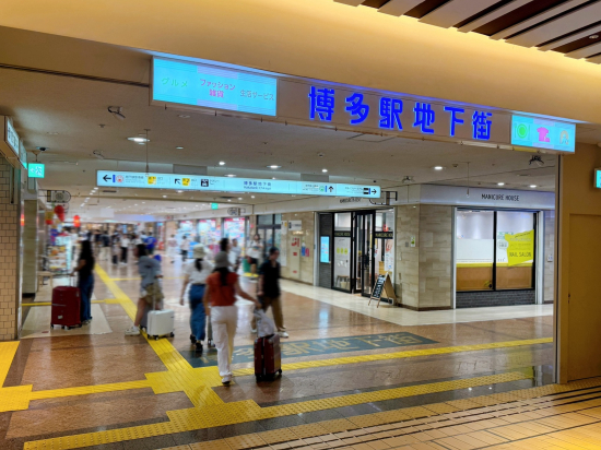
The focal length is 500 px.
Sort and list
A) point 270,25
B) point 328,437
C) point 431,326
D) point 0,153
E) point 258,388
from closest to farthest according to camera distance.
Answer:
point 270,25 < point 328,437 < point 258,388 < point 0,153 < point 431,326

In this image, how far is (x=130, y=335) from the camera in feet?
28.6

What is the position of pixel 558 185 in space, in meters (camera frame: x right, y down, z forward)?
(3.30, -0.51, 6.24)

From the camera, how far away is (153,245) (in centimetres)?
831

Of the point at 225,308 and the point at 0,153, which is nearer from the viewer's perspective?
the point at 225,308

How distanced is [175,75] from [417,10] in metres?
2.01

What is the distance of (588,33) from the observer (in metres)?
4.34

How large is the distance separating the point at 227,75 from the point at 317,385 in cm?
389

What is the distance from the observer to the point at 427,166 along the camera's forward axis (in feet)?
30.6

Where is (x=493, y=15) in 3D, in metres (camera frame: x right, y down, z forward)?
(1.55, -1.69, 3.97)

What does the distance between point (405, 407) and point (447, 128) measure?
2.94 meters

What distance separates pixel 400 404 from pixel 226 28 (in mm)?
4099

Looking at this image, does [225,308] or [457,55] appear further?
[225,308]

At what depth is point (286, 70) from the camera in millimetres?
3854

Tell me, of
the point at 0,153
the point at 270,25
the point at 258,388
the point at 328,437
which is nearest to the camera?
the point at 270,25

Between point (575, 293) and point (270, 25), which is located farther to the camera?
point (575, 293)

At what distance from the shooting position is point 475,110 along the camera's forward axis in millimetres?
4595

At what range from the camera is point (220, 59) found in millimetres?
3661

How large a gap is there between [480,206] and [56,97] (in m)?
10.6

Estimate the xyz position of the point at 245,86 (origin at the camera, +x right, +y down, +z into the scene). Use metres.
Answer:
(-0.40, -1.02, 3.73)

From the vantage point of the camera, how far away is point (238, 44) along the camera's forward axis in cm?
372

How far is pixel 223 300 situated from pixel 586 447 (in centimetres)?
394

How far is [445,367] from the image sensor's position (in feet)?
22.6
